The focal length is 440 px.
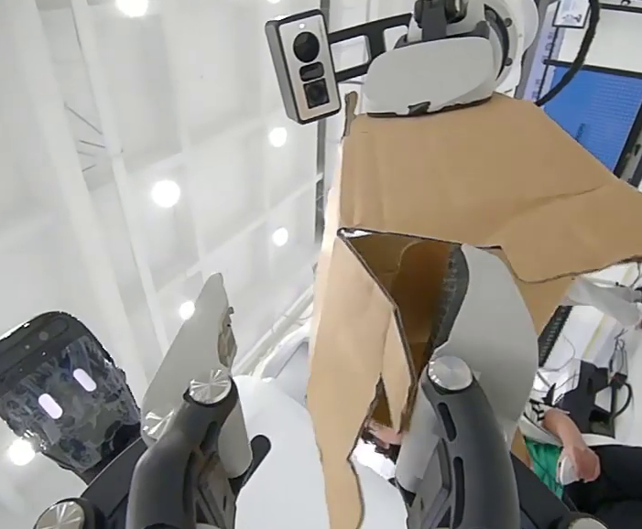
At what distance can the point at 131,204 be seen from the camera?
3759 millimetres

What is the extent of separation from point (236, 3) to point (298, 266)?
3.061 metres

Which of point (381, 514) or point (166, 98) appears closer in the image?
point (381, 514)

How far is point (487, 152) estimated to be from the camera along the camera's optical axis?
0.578ft

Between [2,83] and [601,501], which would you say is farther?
[2,83]

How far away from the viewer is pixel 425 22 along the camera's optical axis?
24.6cm

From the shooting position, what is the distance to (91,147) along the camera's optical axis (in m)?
3.498

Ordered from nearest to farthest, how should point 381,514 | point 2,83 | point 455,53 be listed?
point 455,53, point 381,514, point 2,83

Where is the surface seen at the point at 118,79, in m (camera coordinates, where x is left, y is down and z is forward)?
(1.666, -1.452, 3.523)

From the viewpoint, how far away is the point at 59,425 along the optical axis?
500 millimetres

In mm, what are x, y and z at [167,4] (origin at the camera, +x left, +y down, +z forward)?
(1321, -2125, 3633)

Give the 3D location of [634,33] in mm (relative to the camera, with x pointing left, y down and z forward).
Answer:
(-2721, -2034, 3699)

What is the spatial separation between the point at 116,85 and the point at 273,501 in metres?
3.855

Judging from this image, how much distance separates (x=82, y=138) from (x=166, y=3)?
1.323 meters

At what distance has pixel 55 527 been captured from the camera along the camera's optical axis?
0.221 ft

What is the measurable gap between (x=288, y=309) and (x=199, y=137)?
101.19 inches

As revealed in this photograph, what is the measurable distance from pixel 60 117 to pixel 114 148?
1.532 ft

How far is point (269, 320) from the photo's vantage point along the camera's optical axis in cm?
569.7

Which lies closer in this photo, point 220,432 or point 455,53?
point 220,432

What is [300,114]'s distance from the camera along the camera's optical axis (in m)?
0.308

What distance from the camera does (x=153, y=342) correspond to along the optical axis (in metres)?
4.250

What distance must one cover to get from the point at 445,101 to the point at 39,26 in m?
3.804

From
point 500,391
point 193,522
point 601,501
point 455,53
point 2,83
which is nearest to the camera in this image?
point 193,522
